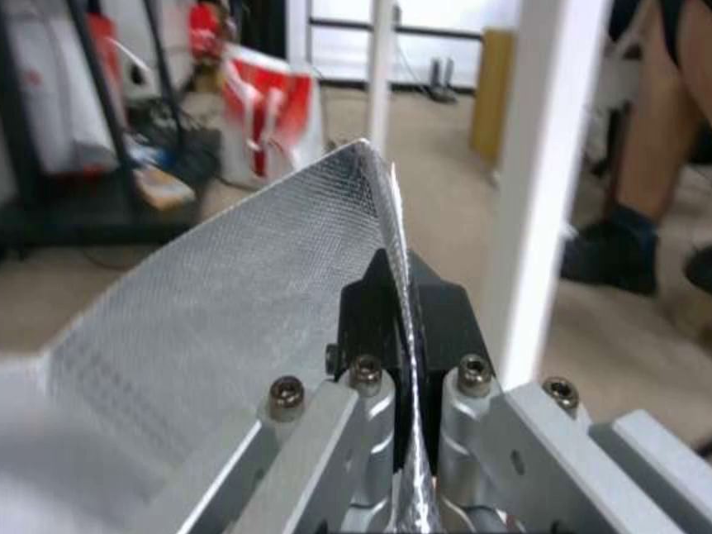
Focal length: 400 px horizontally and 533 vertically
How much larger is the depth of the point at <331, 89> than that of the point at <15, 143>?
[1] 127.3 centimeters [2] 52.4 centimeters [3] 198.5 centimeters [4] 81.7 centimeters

[3] 198.5 centimeters

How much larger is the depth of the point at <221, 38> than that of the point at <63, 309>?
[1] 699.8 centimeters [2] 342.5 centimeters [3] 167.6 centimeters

[3] 167.6 centimeters

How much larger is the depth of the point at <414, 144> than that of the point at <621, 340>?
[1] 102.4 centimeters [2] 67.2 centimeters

[1] 102.4 centimeters

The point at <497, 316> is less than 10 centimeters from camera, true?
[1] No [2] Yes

[1] No

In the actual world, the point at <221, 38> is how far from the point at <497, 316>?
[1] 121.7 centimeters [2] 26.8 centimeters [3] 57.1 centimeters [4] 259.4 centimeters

[4] 259.4 centimeters

